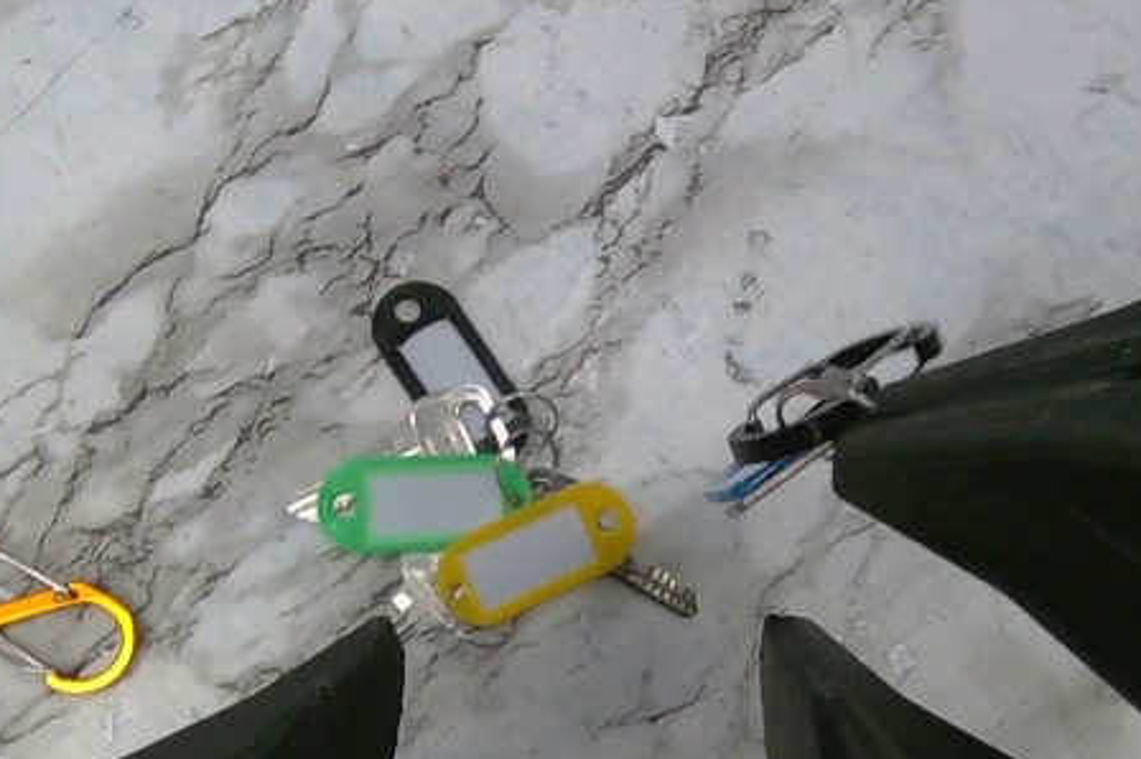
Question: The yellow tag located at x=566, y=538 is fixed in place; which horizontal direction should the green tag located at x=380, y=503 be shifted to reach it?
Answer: Right

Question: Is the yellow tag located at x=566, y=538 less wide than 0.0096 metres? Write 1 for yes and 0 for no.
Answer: 0

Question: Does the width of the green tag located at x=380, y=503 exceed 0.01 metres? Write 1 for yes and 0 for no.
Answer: 1

